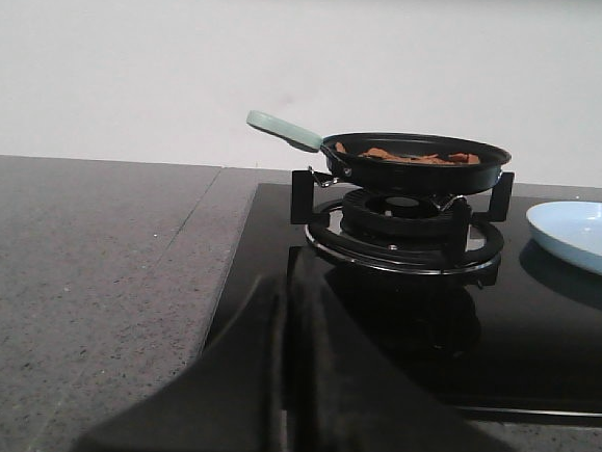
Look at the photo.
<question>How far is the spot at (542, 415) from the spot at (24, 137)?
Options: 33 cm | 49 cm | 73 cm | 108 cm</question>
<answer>73 cm</answer>
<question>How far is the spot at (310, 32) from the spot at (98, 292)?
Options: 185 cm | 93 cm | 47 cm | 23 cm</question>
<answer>47 cm</answer>
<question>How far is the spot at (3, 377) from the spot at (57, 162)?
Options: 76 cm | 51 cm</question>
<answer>51 cm</answer>
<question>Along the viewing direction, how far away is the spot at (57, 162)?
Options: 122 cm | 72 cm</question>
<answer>72 cm</answer>
